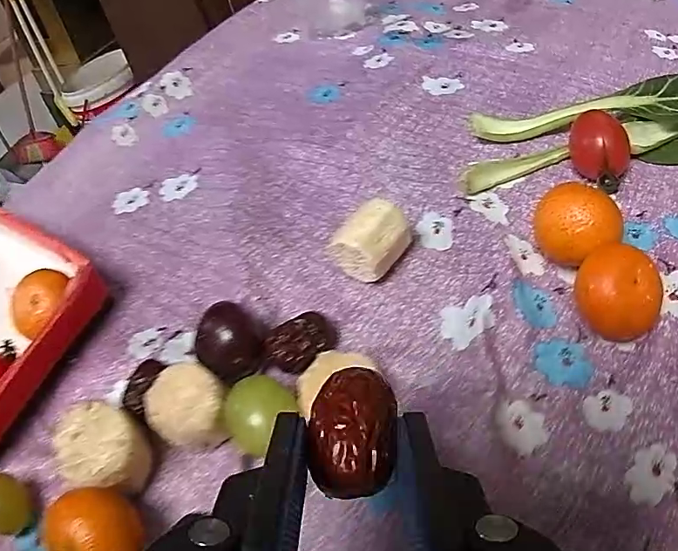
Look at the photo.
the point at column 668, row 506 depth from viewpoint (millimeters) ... 133
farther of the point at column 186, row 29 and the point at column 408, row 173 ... point at column 186, row 29
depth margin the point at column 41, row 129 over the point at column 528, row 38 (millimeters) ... 1746
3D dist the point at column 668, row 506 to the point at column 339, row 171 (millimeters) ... 210
